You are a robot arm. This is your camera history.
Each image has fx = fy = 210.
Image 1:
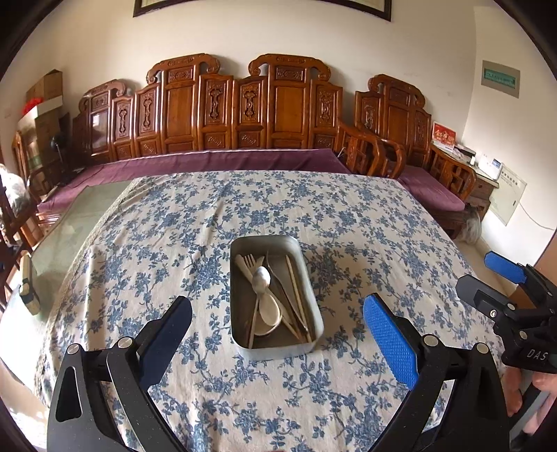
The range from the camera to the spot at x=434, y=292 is 36.8cm.
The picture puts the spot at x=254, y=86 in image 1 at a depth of 108.7cm.
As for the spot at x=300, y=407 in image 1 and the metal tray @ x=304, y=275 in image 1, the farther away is the metal tray @ x=304, y=275 in image 1.
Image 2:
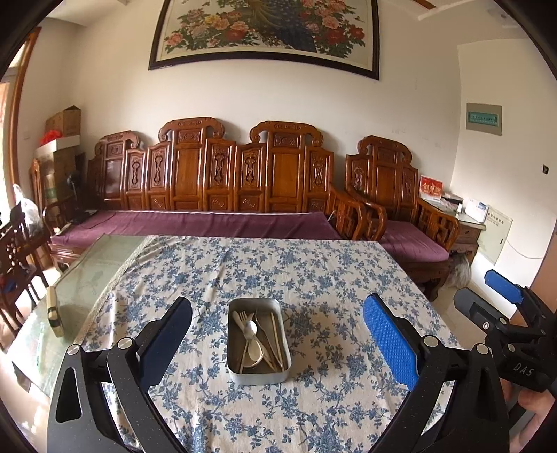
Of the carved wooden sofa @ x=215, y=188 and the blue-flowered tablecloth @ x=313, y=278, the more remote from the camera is the carved wooden sofa.
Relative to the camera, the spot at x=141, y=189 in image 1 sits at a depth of 61.1cm.
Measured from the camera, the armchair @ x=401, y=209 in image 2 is 156.1cm away.
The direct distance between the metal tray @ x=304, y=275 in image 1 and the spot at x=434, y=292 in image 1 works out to 30.8cm.
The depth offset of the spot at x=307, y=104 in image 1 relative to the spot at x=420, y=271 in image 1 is 74.2cm.
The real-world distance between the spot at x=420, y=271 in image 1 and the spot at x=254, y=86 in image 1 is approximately 131.0cm.
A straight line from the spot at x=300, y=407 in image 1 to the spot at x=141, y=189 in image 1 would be 74.1cm long.
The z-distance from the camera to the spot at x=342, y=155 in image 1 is 119.2cm.
